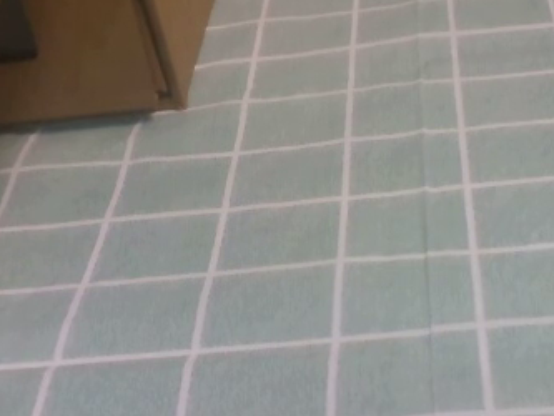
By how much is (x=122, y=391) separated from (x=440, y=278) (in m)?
0.113

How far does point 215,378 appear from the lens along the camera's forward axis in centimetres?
32.5

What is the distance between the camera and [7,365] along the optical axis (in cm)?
35.0

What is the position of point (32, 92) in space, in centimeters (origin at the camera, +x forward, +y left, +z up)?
(46.4, 10.8, 5.1)

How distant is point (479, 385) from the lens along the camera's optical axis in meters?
0.300

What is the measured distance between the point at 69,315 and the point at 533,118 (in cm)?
20.0

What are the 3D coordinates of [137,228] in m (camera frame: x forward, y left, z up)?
(0.400, 0.055, -0.008)

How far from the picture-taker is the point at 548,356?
0.305 meters

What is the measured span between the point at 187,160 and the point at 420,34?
135mm

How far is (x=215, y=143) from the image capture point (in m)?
0.440

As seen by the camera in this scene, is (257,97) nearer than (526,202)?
No

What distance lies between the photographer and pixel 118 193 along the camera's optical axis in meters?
0.422

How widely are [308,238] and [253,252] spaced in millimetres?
21

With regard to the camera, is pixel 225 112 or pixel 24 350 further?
pixel 225 112

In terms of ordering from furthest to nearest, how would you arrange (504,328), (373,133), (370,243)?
(373,133)
(370,243)
(504,328)

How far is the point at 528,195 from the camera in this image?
14.65 inches

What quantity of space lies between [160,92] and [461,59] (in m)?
0.137

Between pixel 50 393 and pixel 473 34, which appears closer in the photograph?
pixel 50 393

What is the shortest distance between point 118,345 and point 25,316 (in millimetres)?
43

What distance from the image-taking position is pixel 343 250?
0.366 meters

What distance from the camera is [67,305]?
37.0cm

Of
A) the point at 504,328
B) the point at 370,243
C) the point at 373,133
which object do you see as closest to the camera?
the point at 504,328

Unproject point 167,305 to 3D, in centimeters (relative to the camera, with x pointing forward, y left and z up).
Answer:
(35.9, 3.9, -3.5)
